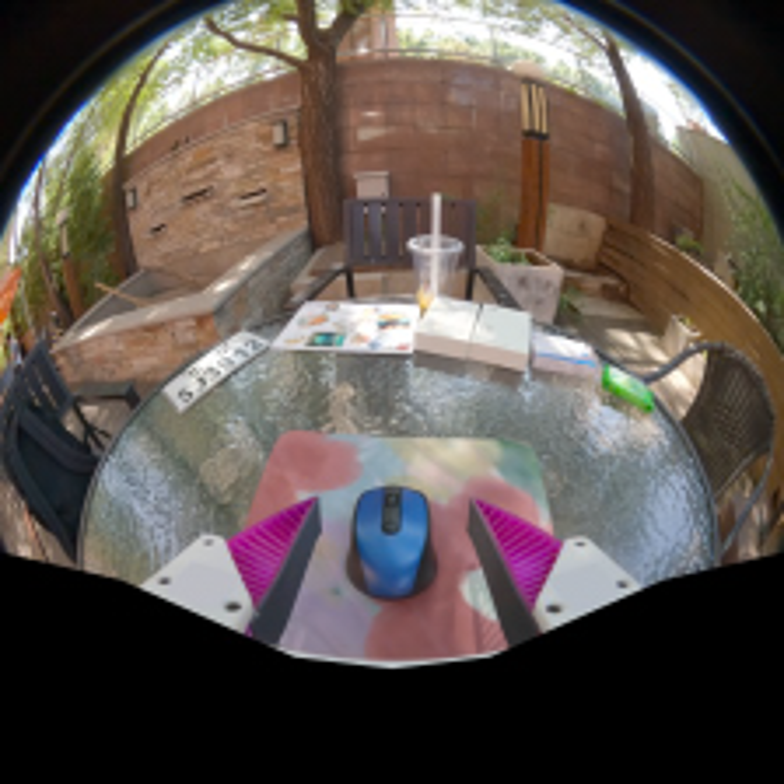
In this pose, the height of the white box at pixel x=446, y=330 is 27 mm.
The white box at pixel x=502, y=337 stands 25 mm high.
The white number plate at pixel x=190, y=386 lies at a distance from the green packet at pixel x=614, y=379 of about 572 mm.
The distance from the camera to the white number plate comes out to 360 mm.
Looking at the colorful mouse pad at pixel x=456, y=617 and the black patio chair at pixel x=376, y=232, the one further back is the black patio chair.
